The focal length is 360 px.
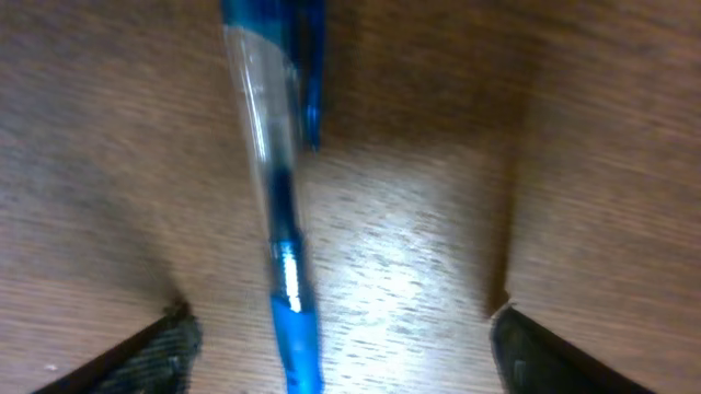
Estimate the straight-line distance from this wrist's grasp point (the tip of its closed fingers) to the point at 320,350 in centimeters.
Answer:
1.8

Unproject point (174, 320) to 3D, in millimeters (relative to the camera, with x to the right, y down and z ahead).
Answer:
(-41, 29, 84)

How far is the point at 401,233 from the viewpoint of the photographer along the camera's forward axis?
8.8 cm

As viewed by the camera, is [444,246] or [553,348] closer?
[553,348]

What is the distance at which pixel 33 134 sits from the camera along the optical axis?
2.81 inches

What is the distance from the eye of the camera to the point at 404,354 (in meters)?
0.109

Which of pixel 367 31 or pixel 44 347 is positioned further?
pixel 44 347

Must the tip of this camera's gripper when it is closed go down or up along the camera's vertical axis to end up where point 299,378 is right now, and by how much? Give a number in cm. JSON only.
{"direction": "down", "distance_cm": 2.1}

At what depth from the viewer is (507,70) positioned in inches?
2.79

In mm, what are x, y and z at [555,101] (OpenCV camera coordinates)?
(44, -20, 74)

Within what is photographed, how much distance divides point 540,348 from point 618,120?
2.06 inches

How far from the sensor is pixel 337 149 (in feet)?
0.252

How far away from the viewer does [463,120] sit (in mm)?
75

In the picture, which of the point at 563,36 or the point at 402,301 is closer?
the point at 563,36

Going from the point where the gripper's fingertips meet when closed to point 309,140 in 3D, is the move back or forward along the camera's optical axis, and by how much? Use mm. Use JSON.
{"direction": "back", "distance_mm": 19}

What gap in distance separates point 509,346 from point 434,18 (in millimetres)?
76

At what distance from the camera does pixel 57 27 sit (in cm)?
6.3

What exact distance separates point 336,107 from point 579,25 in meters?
0.049

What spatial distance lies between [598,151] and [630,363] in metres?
0.086

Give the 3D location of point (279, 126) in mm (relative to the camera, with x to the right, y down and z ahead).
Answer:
(-14, -14, 74)

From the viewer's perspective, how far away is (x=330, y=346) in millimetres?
106

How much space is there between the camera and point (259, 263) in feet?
0.295

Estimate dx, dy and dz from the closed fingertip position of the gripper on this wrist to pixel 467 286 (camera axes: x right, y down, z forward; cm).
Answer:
(3.3, -1.0, 0.3)

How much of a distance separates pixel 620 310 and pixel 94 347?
155 mm
